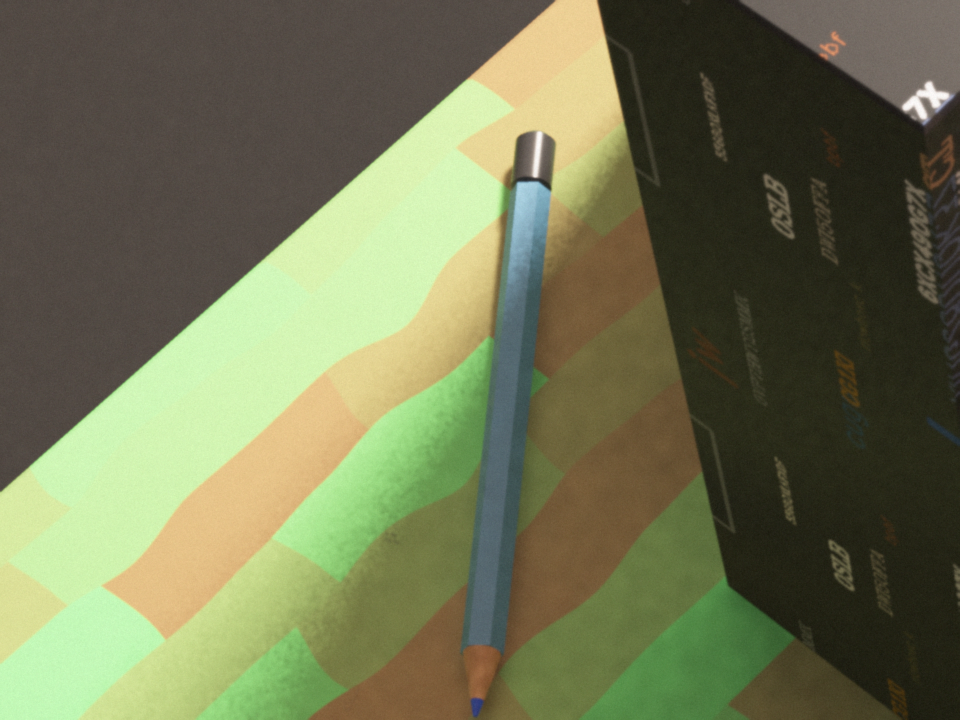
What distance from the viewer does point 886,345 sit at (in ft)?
1.919

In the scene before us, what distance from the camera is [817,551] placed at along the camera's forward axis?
0.670 meters

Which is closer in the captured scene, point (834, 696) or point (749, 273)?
point (749, 273)

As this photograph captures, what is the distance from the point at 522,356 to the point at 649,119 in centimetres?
15.7

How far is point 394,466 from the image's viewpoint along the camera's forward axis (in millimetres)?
743

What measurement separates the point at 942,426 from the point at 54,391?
1059 mm

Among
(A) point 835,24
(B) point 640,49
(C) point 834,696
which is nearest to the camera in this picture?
(A) point 835,24

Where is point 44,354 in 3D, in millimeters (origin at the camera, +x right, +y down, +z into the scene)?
(-175, -2, 1633)

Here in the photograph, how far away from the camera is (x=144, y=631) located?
73.3 cm

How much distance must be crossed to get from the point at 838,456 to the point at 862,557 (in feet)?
0.100

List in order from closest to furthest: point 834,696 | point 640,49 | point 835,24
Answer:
point 835,24 → point 640,49 → point 834,696

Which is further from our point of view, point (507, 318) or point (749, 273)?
point (507, 318)

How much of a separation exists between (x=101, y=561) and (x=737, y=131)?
0.701 feet

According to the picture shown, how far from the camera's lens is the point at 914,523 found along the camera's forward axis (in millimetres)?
627

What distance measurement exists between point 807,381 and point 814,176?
0.211ft

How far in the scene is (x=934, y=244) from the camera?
0.547m

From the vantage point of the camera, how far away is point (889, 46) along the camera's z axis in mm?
532

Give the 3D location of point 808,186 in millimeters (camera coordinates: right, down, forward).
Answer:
(46, -24, 565)

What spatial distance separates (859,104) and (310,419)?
9.34 inches

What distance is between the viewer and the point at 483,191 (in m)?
0.773

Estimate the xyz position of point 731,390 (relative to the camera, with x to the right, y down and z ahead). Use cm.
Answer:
(4.0, 0.5, 64.6)

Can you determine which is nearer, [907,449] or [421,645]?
[907,449]

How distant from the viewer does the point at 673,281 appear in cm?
63.1
